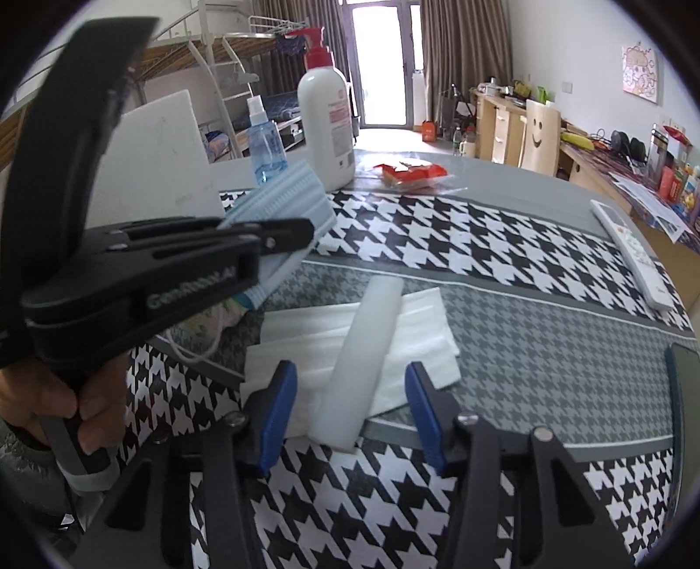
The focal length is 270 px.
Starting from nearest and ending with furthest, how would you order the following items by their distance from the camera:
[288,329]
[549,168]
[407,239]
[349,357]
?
[349,357], [288,329], [407,239], [549,168]

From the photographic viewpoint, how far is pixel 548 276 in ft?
0.567

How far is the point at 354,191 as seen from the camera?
285 mm

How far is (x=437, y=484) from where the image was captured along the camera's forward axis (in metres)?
0.097

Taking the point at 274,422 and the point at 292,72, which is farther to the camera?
the point at 292,72

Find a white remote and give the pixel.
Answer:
(630, 254)

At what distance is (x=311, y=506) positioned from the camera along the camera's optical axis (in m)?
0.095

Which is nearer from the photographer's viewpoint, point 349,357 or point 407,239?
point 349,357

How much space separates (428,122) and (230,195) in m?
3.108

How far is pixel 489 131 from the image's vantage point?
1769 millimetres

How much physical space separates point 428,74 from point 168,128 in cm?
354.1

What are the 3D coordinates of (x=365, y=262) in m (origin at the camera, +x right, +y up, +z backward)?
(0.011, 0.026, -0.201)

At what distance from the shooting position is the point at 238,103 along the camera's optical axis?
257.5cm

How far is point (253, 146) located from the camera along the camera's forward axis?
0.974 ft

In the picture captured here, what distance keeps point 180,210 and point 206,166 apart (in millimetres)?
51

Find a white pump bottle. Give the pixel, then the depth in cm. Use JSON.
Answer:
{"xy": [326, 127], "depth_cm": 23.4}

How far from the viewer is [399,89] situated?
2.754 metres

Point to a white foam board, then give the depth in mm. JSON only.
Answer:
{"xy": [162, 162], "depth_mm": 155}

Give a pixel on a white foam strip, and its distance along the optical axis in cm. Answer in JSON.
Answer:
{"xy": [372, 333], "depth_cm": 14.5}

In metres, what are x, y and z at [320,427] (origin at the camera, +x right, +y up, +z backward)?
(-0.014, -0.061, -0.116)

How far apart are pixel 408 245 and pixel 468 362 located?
0.359ft

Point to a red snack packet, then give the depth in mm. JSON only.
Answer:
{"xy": [411, 173], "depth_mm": 256}

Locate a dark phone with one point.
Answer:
(687, 394)
